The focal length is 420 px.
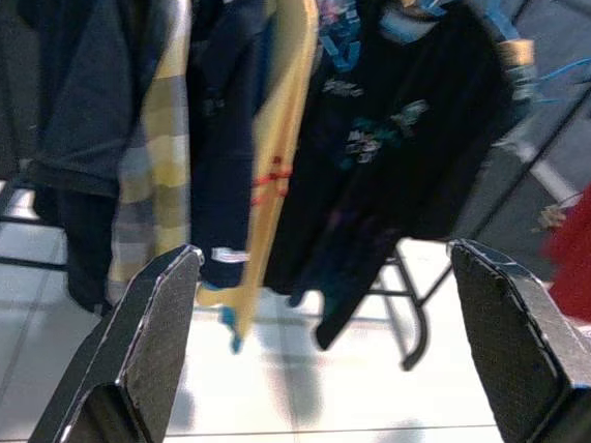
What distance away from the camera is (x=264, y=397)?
950 millimetres

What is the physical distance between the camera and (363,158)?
27.36 inches

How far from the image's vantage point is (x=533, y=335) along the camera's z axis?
0.240 ft

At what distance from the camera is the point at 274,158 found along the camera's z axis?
1.619ft

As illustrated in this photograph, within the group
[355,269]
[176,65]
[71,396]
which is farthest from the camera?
[355,269]

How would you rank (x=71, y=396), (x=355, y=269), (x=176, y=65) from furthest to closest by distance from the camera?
(x=355, y=269) → (x=176, y=65) → (x=71, y=396)

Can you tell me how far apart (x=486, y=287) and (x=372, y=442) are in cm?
98.6

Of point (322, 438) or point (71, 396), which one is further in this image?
point (322, 438)

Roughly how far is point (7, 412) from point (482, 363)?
960 mm

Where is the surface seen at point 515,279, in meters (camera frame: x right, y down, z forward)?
(0.044, 0.012, 0.082)

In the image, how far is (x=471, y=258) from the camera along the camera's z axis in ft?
0.328

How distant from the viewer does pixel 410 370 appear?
3.627ft

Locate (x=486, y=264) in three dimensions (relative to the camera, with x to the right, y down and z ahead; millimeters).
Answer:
(43, 10, 92)

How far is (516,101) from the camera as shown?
506 millimetres

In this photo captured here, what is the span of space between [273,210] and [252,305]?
0.742 ft

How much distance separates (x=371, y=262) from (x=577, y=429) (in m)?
0.740

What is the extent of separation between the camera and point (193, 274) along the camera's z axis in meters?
0.107

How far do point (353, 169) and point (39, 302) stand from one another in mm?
747

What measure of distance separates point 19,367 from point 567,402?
1010mm

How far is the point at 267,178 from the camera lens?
50.2cm

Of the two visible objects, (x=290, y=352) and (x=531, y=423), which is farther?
(x=290, y=352)

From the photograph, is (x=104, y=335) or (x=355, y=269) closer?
(x=104, y=335)

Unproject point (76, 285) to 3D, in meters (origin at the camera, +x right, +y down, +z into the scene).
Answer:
(-0.378, 0.110, 0.727)
